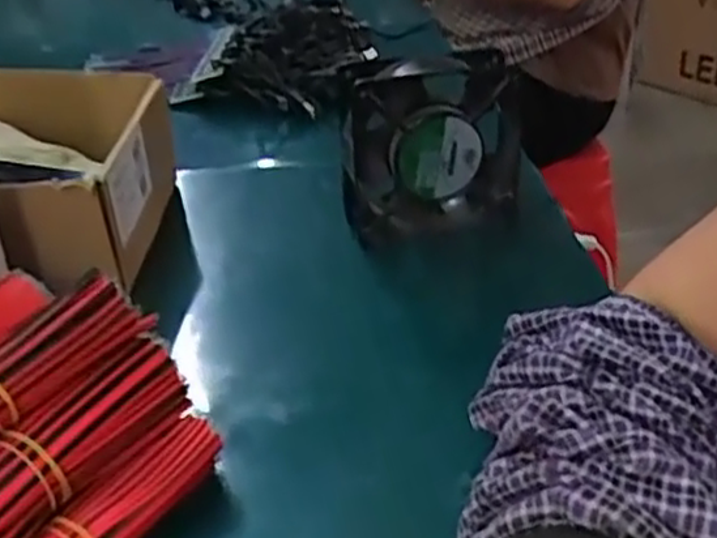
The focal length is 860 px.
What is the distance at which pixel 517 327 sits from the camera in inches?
15.36

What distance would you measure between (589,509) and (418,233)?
0.336 m

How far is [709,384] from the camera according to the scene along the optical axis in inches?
13.09

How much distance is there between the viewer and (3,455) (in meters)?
0.362

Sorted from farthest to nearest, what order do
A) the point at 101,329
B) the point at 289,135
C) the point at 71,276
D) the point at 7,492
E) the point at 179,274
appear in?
the point at 179,274 > the point at 289,135 > the point at 71,276 > the point at 101,329 > the point at 7,492

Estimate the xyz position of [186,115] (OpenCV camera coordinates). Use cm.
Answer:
(-16.9, -15.2, 87.2)

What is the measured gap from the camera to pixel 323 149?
732 millimetres

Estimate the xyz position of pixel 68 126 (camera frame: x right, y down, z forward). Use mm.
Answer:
(-232, -116, 724)

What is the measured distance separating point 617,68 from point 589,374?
985 millimetres

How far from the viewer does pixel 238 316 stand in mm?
578

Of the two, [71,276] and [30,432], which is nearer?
[30,432]

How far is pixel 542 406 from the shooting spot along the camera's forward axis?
327mm

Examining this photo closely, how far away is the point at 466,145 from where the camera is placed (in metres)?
0.573

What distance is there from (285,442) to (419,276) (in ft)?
0.642

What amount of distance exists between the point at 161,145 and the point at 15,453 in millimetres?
530

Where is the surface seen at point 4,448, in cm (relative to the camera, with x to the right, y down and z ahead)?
(-14.1, 7.2, 36.3)

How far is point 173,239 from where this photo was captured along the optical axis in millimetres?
1027

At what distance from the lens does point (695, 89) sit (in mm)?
2591

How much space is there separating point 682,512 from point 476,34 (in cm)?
94.6

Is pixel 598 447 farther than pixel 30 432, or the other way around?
pixel 30 432

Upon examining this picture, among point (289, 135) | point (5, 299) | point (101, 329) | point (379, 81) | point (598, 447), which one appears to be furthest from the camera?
point (289, 135)

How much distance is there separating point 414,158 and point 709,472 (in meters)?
0.312

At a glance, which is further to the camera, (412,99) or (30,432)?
(412,99)
